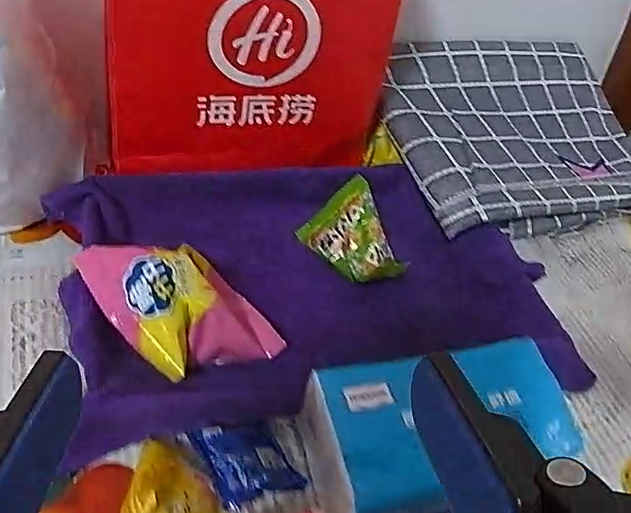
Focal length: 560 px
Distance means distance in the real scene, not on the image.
distance from the point at (264, 502) to the point at (460, 253): 276 millimetres
camera-to-point at (460, 253) distance: 473 millimetres
estimated depth of the point at (223, 62): 387 millimetres
the point at (180, 430) observed depth: 284 millimetres
camera range to the point at (387, 280): 438 millimetres
the point at (264, 502) observed depth: 288 millimetres
